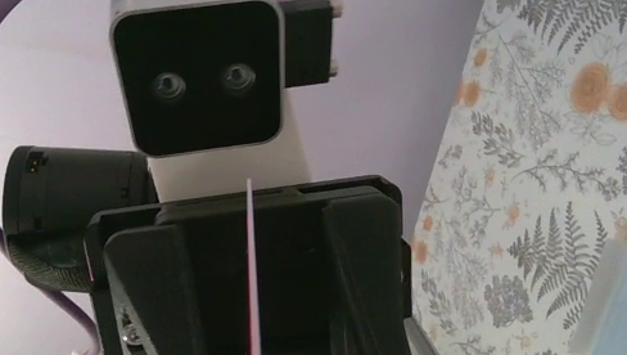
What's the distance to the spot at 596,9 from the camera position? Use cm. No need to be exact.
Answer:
49 centimeters.
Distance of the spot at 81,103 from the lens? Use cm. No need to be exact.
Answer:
63 centimeters.
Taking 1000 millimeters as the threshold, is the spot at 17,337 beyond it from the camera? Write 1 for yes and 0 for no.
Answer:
0
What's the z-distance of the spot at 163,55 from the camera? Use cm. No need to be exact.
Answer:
14 centimeters.
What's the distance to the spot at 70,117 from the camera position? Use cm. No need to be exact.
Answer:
63 centimeters.
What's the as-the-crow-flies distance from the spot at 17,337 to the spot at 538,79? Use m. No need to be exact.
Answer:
0.73 meters.
